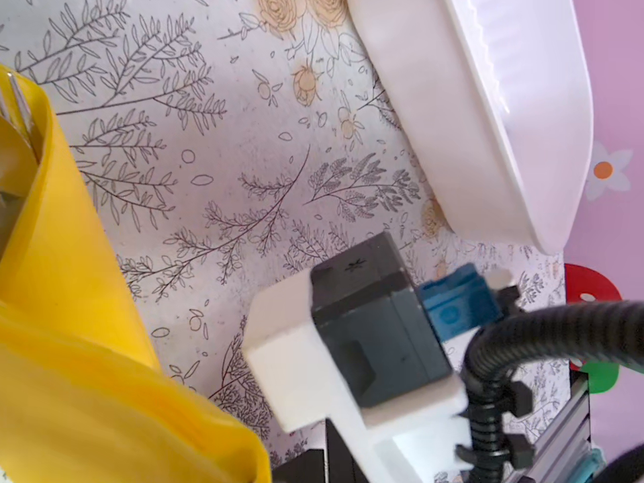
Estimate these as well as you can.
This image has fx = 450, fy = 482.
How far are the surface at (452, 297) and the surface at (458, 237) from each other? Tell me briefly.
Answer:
It comes to 261 millimetres.
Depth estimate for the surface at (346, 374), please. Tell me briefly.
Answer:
That's 111 millimetres.
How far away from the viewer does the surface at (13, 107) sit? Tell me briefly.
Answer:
134 millimetres.
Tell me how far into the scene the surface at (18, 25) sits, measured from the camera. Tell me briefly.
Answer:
About 141 millimetres from the camera.
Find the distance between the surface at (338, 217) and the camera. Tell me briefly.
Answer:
The camera is 261 millimetres from the surface at (338, 217).
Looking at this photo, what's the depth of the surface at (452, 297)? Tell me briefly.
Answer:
It's about 117 millimetres away.
